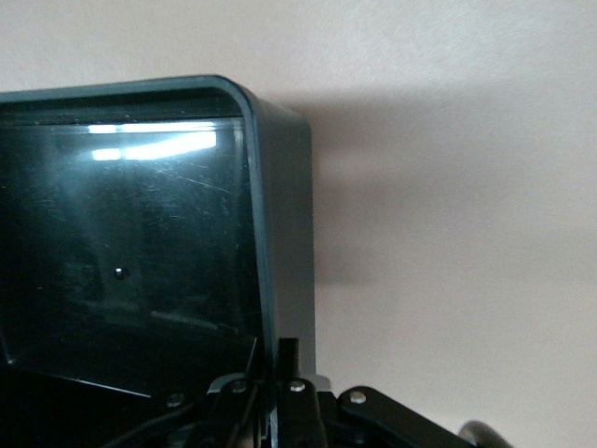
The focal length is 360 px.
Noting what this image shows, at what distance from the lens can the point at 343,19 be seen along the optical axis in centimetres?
21.5

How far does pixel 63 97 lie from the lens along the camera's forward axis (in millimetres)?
134

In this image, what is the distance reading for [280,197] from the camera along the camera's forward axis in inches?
5.70

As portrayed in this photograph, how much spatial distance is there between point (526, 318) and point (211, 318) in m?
0.235

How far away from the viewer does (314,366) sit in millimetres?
262

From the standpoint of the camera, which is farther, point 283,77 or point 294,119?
point 283,77

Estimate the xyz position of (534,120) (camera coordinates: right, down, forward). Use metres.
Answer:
(0.141, -0.062, 0.214)

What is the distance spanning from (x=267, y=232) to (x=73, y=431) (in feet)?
0.907

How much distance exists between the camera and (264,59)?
0.231 m

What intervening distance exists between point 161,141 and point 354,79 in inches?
5.20

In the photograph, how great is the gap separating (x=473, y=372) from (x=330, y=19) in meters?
0.274

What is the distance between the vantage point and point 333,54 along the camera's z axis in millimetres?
222

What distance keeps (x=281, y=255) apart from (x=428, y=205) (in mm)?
138

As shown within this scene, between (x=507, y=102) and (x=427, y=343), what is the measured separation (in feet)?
0.588

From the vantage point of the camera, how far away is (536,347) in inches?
10.39

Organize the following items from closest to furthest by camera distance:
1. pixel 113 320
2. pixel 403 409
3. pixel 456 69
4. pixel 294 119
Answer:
pixel 403 409 < pixel 294 119 < pixel 456 69 < pixel 113 320

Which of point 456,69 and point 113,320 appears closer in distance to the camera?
point 456,69

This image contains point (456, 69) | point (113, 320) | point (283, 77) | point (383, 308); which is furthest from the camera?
point (113, 320)

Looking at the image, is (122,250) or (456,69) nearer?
(456,69)

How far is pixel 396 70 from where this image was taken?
219 millimetres

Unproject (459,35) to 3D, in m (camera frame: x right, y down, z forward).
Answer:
(0.092, -0.108, 0.206)

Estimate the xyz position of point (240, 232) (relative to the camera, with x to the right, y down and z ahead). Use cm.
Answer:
(-4.1, 0.6, 25.7)

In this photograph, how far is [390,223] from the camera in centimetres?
25.3
